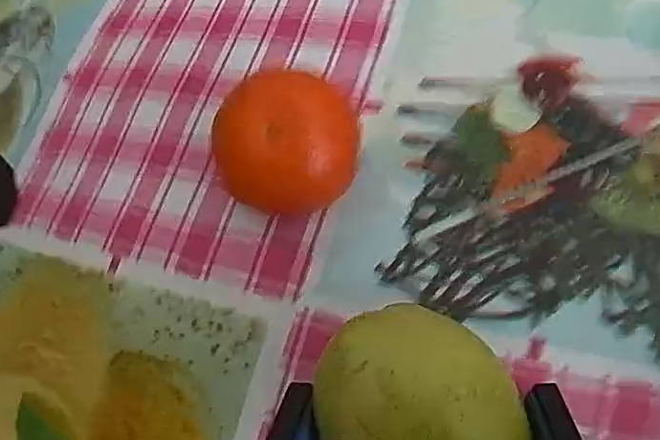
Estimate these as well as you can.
Prompt: Imagine a barrier running down the right edge of the frame. Which would be nearer to it sideways, the green mango or the orange at [287, 140]?
Response: The green mango.

Prompt: A tight bounding box around the green mango must grow to also include the orange at [287, 140]. Which side edge has to be pushed outward, the right or left one?
Response: Left.

Prompt: If y coordinates were measured upward from the bottom edge of the photo, which of the green mango or the orange at [287, 140] would have the smaller y?
Response: The green mango.

